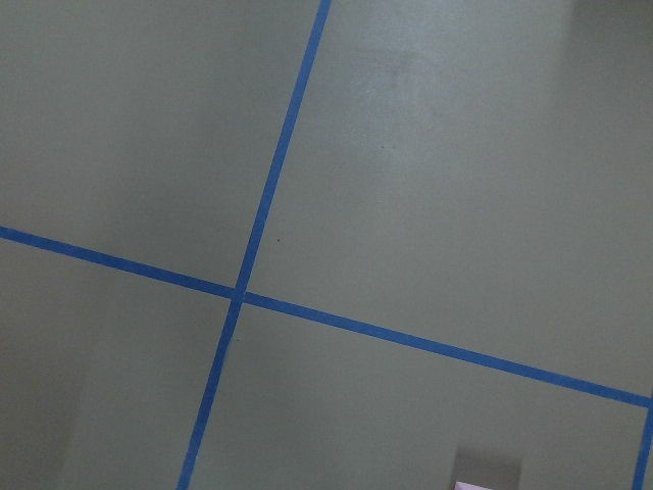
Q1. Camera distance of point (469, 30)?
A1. 44.3 cm

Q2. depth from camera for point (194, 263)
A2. 41.6 cm

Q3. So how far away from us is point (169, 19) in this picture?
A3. 42.7 cm

